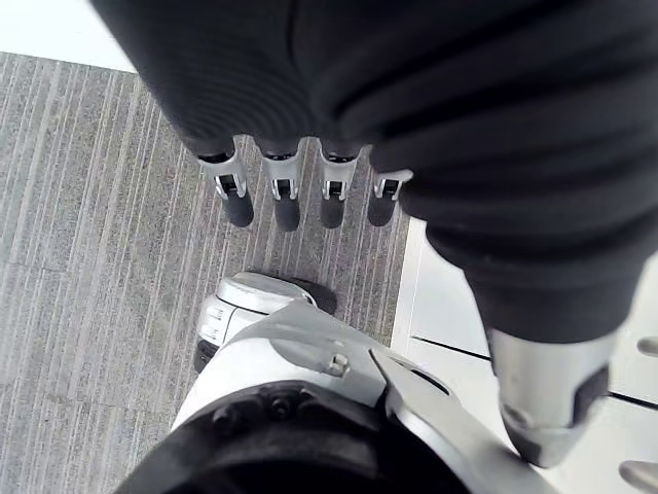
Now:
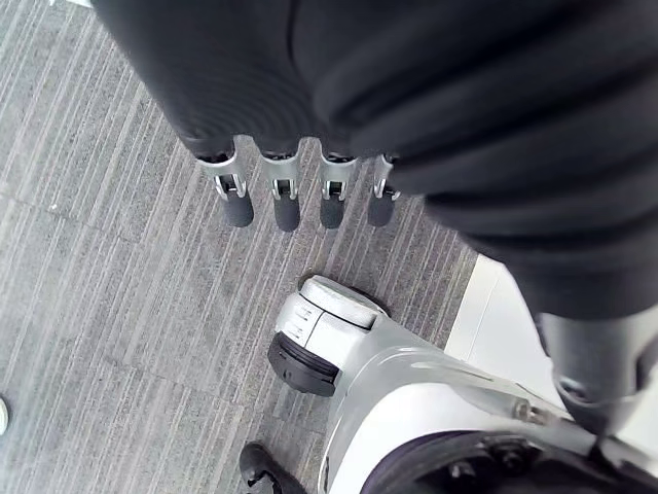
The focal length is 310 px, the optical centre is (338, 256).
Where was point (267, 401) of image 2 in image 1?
hidden
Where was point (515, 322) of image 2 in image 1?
[437, 276]
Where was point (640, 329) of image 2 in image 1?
moved
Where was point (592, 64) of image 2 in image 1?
on the gripper
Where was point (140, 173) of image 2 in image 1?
[56, 201]
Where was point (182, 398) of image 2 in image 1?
[136, 424]
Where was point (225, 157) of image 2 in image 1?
on the gripper
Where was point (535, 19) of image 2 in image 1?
on the gripper
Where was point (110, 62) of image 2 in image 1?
[14, 96]
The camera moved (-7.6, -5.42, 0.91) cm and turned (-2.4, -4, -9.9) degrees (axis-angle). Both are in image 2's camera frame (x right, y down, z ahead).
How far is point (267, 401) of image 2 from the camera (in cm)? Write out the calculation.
Match in image 1: hidden, so can't triangulate
Estimated depth ≈ 60.2 cm
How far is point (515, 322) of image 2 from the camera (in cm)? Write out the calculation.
Match in image 1: (437, 276)
Lens distortion: small
Corrected for the turn = (437, 276) rotated by (2.4, 4, 9.9) degrees = (457, 282)
Parallax in x = 457 - 515 = -58 px
Pixels from centre = 457 - 338 = 119 px
Depth = (focal length × move right - pixels from centre × move ahead) / parallax = (310 × (-7.6) - 119 × 0.91) / (-58) = (-2356 - 108.29) / (-58) = -2464.29 / (-58) = 42.5 cm
